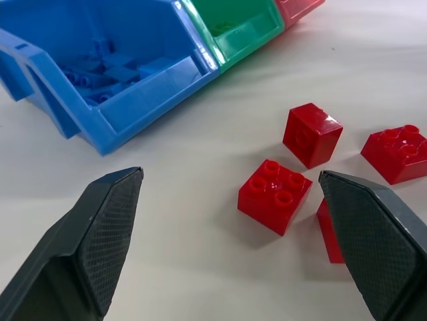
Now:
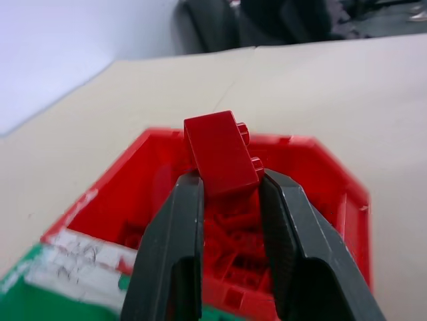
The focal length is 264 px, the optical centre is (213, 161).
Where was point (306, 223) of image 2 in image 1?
on the gripper
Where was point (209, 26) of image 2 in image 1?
out of view
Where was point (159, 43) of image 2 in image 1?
out of view
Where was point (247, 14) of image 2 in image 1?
out of view
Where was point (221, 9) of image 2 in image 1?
out of view
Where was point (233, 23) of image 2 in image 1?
out of view
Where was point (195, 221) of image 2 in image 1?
on the gripper
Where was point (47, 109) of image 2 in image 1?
out of view
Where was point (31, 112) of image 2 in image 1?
out of view
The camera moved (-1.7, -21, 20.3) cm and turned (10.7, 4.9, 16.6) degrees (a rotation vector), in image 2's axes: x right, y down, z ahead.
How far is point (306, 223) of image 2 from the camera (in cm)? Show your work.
In image 1: it moves with the camera, so can't triangulate
Depth by eye ≈ 6.4 cm
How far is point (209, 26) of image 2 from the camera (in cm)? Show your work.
In image 1: out of view, so can't triangulate
Depth by eye ≈ 88.2 cm
